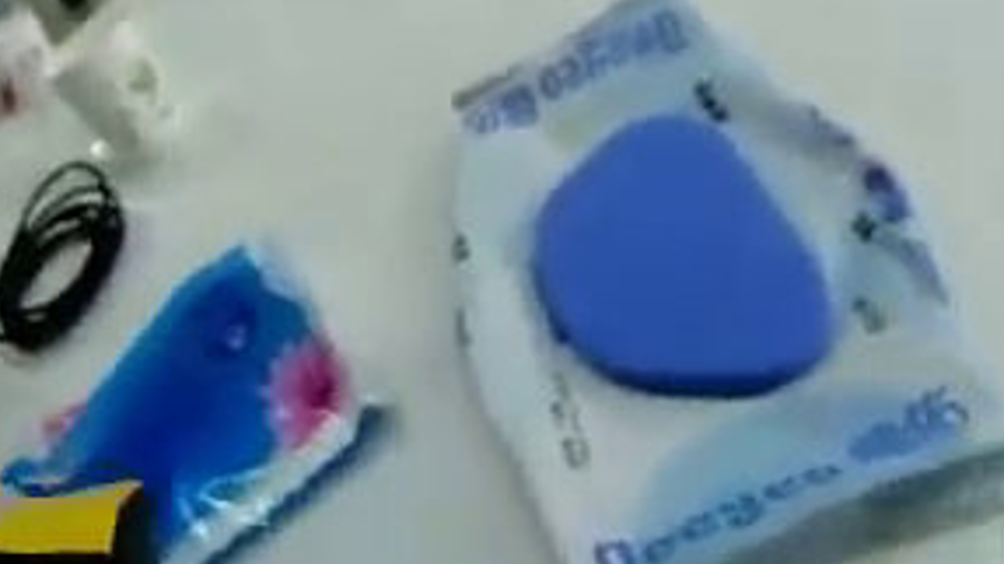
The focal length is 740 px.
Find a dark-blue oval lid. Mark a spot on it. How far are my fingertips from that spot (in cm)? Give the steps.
Where the fingertips would meet: pixel (639, 478), depth ≈ 12.8 cm
Dark-blue oval lid: pixel (697, 289), depth ≈ 19.4 cm
Ahead = object depth - fingertip depth = 19.4 - 12.8 = 6.6 cm
Right of the fingertips ≈ 2.1 cm
Down from the fingertips ≈ -2.5 cm
Straight-line distance = √(ahead² + right² + down²) = √(6.6² + 2.1² + (-2.5)²) = 7.4 cm
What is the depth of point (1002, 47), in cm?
23.5
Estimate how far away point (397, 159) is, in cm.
30.4
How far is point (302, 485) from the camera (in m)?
0.199
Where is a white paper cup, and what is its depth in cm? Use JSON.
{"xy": [120, 89], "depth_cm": 36.2}
